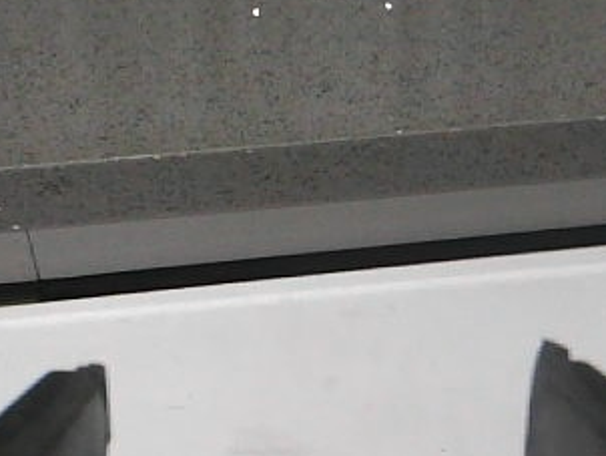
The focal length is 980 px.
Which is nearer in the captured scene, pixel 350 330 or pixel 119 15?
pixel 350 330

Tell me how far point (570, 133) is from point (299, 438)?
0.214m

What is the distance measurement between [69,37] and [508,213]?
0.950 ft

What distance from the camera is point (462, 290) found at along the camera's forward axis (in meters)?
0.554

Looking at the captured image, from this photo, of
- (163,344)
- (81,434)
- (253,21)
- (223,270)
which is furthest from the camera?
(253,21)

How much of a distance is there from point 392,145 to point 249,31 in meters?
0.147

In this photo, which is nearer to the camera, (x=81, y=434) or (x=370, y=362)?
(x=81, y=434)

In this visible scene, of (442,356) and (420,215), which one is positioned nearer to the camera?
(442,356)

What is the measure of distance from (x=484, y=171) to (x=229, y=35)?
18.4 centimetres

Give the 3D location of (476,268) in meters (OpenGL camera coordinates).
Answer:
(0.100, -0.023, -0.568)

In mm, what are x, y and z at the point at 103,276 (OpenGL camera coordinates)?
(-113, -27, -558)

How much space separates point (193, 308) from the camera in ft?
1.808

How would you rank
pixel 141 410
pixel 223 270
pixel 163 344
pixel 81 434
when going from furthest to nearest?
1. pixel 223 270
2. pixel 163 344
3. pixel 141 410
4. pixel 81 434

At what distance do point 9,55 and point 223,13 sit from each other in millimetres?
136

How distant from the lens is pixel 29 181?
1.665 feet

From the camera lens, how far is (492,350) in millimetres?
518

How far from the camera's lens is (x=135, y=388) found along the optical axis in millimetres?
506

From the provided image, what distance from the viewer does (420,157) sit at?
0.523 metres

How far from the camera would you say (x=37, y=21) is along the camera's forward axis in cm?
63.1

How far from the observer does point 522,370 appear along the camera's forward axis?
50.6cm

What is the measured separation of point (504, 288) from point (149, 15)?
28.4 cm

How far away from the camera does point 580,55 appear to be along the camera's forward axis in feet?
1.867

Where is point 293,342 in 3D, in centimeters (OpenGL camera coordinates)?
(-0.5, -6.1, -52.8)
